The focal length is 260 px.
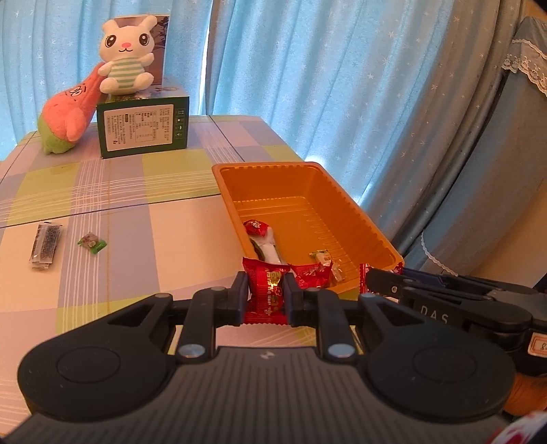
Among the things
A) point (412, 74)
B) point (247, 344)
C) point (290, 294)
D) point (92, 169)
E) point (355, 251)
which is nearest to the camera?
point (290, 294)

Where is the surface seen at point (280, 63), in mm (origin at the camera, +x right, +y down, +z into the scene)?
(45, -498, 730)

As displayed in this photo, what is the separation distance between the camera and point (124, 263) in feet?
1.005

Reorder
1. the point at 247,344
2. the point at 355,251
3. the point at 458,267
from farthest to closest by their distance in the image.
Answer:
the point at 458,267, the point at 355,251, the point at 247,344

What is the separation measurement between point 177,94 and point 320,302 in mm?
535

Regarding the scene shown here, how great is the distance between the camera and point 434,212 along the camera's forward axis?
1.124 metres

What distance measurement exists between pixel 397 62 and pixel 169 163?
2.823 feet

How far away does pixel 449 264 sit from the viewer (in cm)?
104.1

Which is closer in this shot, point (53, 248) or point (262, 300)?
point (262, 300)

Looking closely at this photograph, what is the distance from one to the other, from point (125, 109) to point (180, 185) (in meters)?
0.205

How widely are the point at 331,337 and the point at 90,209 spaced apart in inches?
17.00

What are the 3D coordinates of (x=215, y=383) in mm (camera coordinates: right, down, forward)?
(-11, 38, 48)

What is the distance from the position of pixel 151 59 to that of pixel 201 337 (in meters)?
0.562

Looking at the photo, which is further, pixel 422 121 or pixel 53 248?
pixel 422 121

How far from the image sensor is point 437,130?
0.937 m

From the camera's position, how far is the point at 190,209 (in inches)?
16.29

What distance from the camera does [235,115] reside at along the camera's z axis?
0.780 meters

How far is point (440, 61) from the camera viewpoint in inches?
29.52

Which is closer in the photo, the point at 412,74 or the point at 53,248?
the point at 53,248

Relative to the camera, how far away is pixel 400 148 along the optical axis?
3.410 feet

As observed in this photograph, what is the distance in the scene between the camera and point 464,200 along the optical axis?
2.948ft

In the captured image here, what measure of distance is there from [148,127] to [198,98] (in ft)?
1.037

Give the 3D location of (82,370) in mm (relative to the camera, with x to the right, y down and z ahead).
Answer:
(-46, 39, 42)
